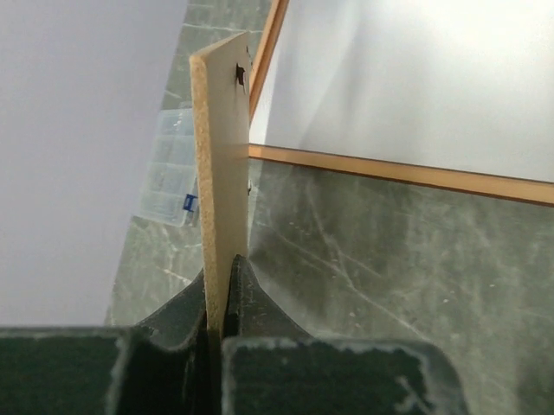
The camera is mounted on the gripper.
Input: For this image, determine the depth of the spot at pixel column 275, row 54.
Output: 60.2 centimeters
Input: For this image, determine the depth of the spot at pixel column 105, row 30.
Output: 65.0 centimeters
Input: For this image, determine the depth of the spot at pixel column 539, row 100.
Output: 38.3 centimeters
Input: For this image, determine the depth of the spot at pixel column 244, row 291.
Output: 9.6 centimeters
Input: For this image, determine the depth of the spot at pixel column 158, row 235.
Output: 67.3 centimeters
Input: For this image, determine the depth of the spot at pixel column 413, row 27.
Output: 47.7 centimeters
